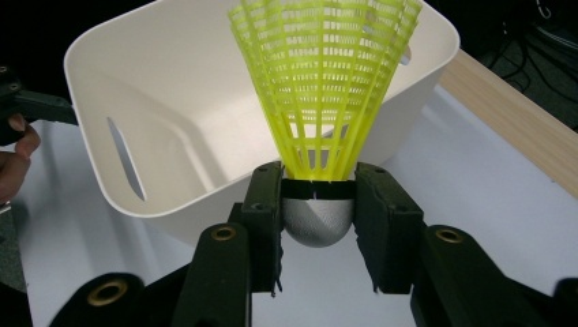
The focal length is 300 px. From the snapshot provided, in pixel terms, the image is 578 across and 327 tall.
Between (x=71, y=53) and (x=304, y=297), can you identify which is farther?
(x=304, y=297)

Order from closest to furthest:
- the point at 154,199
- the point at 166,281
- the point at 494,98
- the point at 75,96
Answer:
the point at 166,281 → the point at 75,96 → the point at 154,199 → the point at 494,98

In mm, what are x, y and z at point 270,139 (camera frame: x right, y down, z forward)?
(-21, -27, 345)

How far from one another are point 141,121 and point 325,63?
0.263 meters

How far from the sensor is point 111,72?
0.839 feet

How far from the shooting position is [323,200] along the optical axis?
9.0cm

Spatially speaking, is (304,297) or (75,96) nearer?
(75,96)

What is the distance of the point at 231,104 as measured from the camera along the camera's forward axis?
14.18 inches

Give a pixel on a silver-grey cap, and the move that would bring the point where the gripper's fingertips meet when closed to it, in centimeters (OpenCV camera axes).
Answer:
(316, 220), offset (0.0, 1.1, -2.2)

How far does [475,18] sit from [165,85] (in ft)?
4.074

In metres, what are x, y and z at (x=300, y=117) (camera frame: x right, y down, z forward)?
(0.004, -0.013, 0.087)

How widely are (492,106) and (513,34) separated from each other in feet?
4.079

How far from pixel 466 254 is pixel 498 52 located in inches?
63.64

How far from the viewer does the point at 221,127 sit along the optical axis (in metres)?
0.355

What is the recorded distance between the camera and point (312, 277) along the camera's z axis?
0.277 metres

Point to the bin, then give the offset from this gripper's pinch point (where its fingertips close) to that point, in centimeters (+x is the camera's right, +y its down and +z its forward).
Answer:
[184,116], offset (-12.9, -6.1, 23.0)

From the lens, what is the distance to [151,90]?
298mm

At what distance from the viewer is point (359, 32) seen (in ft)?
0.256

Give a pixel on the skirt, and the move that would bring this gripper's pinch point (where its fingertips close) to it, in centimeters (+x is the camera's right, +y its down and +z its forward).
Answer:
[325, 75], offset (0.1, -3.1, -2.9)

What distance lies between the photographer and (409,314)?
25.8cm
